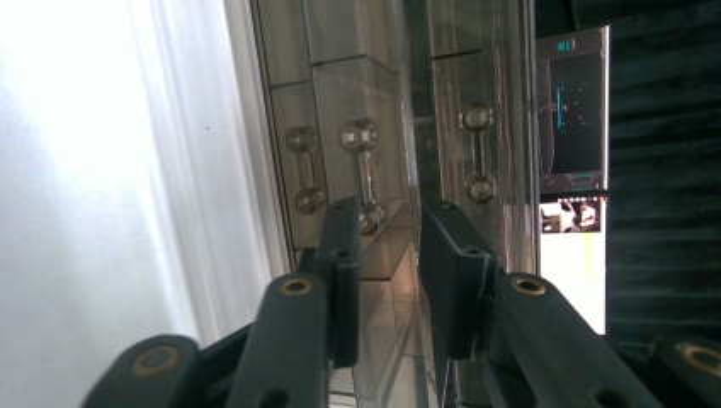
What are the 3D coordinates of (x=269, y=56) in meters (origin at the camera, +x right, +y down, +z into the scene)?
(-0.037, -0.060, 0.151)

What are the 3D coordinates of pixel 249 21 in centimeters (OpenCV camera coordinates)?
(-4.5, -7.4, 14.9)

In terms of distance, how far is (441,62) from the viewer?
0.393 feet

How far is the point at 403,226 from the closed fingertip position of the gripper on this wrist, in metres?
0.030

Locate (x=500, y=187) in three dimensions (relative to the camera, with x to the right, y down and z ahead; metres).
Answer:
(0.051, -0.006, 0.135)

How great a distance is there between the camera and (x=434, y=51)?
12.0 centimetres

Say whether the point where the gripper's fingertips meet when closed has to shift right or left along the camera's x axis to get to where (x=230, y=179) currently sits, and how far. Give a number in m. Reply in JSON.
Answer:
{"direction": "left", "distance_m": 0.056}

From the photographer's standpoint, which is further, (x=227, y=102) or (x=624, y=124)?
(x=624, y=124)

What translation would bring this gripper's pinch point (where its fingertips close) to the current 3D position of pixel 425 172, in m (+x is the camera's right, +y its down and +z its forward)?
(0.015, -0.018, 0.019)

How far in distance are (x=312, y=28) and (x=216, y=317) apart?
0.107 m

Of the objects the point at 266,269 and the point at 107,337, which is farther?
the point at 266,269

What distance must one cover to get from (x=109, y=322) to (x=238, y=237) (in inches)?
2.09

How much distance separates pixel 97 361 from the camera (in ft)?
0.280

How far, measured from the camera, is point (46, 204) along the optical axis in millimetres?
77

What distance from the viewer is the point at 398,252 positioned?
0.143 meters

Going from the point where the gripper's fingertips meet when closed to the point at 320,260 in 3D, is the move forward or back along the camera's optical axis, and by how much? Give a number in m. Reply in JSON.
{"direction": "back", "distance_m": 0.039}

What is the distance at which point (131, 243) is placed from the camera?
0.313ft

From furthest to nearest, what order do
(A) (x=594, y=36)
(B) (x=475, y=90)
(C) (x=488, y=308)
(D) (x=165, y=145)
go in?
(A) (x=594, y=36) → (B) (x=475, y=90) → (D) (x=165, y=145) → (C) (x=488, y=308)

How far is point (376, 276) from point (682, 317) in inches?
91.20

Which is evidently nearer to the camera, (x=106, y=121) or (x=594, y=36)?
(x=106, y=121)

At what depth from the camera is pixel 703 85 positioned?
154.9 centimetres

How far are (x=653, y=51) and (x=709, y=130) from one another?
0.414 meters

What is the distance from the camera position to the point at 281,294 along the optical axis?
0.065 m

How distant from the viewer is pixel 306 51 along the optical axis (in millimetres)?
138

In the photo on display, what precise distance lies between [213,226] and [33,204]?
0.173 ft

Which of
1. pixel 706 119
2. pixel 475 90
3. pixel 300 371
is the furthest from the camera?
pixel 706 119
